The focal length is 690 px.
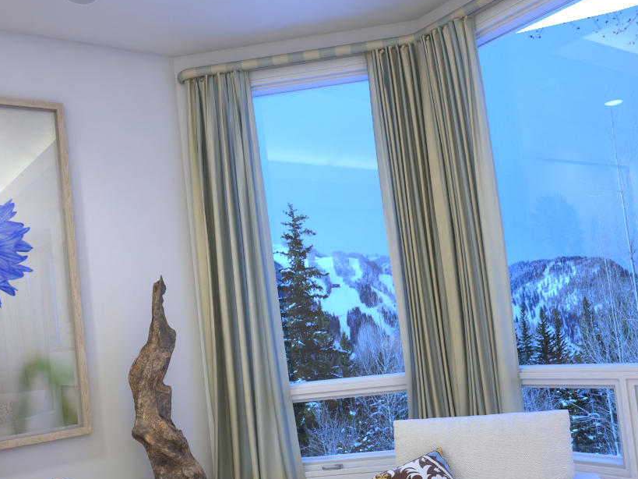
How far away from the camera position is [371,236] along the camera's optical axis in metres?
3.39

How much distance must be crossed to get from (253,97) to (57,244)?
3.99ft

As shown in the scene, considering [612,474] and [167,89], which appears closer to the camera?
[612,474]

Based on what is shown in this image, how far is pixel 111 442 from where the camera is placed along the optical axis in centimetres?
301

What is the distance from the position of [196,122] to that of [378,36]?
972mm

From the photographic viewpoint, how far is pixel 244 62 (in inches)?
134

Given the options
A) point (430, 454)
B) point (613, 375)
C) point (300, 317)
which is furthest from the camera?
point (300, 317)

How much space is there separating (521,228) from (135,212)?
1.77 m

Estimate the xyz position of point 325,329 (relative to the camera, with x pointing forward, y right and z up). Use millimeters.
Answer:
(3366, 31, -442)

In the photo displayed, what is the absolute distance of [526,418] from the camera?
2.40 meters

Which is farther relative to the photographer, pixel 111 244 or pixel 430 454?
pixel 111 244

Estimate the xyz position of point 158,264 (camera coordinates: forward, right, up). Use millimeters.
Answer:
(3293, -766, -122)

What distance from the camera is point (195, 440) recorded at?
325 cm

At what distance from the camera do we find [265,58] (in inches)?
133

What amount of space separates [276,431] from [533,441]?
1.31 meters

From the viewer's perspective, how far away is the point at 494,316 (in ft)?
9.63

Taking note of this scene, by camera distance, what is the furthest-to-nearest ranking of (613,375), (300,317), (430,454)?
(300,317), (613,375), (430,454)

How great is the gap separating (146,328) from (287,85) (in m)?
1.36

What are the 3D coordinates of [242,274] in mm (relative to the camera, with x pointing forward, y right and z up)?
(3330, -369, -172)

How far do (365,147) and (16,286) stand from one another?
1725mm

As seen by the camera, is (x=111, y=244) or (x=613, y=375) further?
(x=111, y=244)

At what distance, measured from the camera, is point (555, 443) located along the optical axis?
233cm

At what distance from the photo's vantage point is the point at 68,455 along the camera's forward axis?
9.50ft
